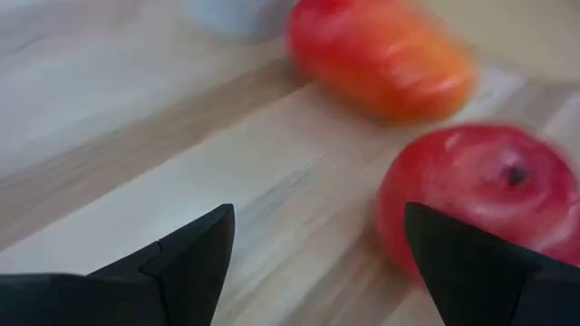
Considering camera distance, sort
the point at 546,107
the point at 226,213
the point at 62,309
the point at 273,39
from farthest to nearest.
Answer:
the point at 546,107 > the point at 273,39 > the point at 226,213 > the point at 62,309

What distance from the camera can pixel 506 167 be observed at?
105 mm

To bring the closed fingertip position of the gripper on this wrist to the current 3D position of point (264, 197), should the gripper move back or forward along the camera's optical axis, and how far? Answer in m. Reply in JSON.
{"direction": "forward", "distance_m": 0.048}

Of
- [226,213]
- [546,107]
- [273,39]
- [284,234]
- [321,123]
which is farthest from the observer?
[546,107]

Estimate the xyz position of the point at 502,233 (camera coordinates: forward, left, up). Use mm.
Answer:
(98, -71, -23)

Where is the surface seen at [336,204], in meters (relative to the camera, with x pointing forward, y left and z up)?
(0.165, -0.025, -0.021)

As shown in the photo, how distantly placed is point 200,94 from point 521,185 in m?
0.161

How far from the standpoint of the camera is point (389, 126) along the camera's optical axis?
196mm

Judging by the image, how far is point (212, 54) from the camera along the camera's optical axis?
0.189 metres

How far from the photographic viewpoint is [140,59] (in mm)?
175

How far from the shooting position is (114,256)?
13.1 centimetres

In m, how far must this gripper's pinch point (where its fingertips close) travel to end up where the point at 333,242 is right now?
0.052

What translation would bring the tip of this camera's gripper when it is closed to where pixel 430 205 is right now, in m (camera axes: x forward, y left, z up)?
(0.000, -0.041, 0.004)

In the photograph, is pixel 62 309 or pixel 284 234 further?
pixel 284 234

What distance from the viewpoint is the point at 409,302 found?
152 millimetres

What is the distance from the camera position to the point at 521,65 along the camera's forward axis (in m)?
0.259

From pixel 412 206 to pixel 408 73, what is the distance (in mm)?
84

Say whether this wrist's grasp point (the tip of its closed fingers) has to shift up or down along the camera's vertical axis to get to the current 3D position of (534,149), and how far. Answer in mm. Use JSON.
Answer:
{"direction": "up", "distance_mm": 25}

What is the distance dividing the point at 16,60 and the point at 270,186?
15.4 centimetres

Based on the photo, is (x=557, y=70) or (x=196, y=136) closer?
(x=196, y=136)

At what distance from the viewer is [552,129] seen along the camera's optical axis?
234 mm

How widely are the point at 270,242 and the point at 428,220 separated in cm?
8.2

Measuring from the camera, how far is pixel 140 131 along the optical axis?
0.515ft

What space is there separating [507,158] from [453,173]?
1.9 cm

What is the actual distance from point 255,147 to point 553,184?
13.2 cm

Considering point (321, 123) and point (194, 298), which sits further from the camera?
point (321, 123)

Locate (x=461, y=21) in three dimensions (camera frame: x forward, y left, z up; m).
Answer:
(0.267, -0.155, 0.133)
